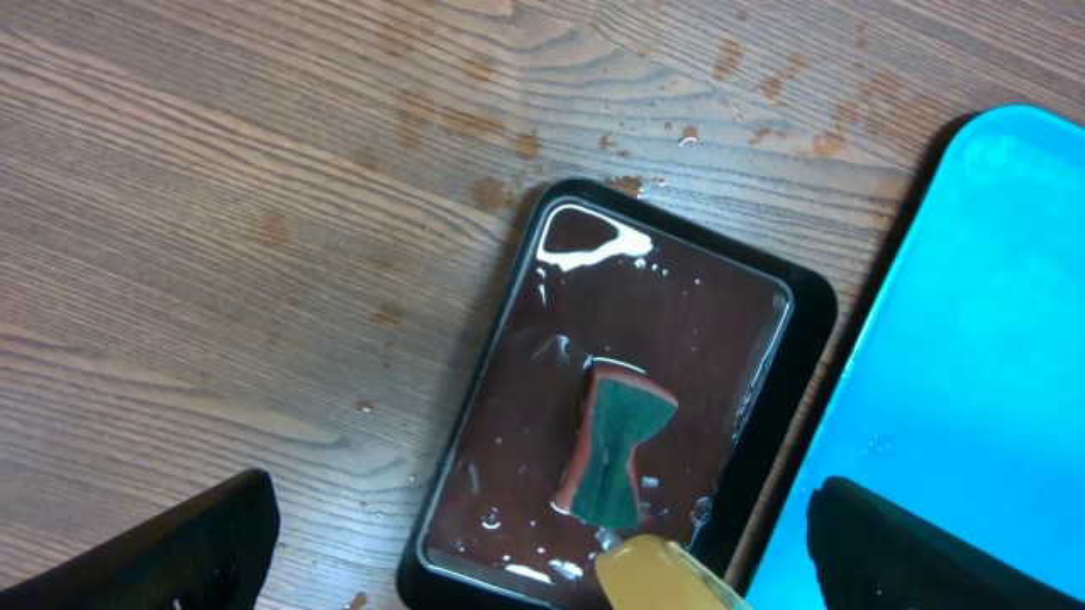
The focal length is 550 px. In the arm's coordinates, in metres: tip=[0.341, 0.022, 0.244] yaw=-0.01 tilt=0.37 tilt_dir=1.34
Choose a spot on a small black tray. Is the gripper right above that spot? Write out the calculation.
Small black tray: at (807, 336)
Spot straight below the gripper: (508, 322)
Offset right in the picture ≈ 0.181 m
Offset up in the picture ≈ -0.006 m
Picture right, in the arm's axes = (cos(yaw), sin(yaw)) = (cos(-0.01), sin(-0.01)) = (1.000, -0.010)
Picture up, in the arm's axes = (-sin(yaw), cos(yaw)) = (0.010, 1.000)
Move = offset right * picture right + offset up * picture up = 0.181 * (1.000, -0.010) + (-0.006) * (0.010, 1.000) = (0.181, -0.008) m
New position = tip + move = (0.341, 0.022) + (0.181, -0.008) = (0.522, 0.014) m
Length of the move = sqrt(0.181^2 + (-0.008)^2) = 0.181 m
Lined up (within 0.02 m)? 0.181 >= 0.02, so no
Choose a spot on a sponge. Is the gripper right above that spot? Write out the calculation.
Sponge: at (631, 407)
Spot straight below the gripper: (508, 322)
Offset right in the picture ≈ 0.072 m
Offset up in the picture ≈ -0.048 m
Picture right, in the arm's axes = (cos(yaw), sin(yaw)) = (cos(-0.01), sin(-0.01)) = (1.000, -0.010)
Picture up, in the arm's axes = (-sin(yaw), cos(yaw)) = (0.010, 1.000)
Move = offset right * picture right + offset up * picture up = 0.072 * (1.000, -0.010) + (-0.048) * (0.010, 1.000) = (0.072, -0.049) m
New position = tip + move = (0.341, 0.022) + (0.072, -0.049) = (0.413, -0.027) m
Length of the move = sqrt(0.072^2 + (-0.049)^2) = 0.087 m
Lined up (within 0.02 m)? 0.087 >= 0.02, so no
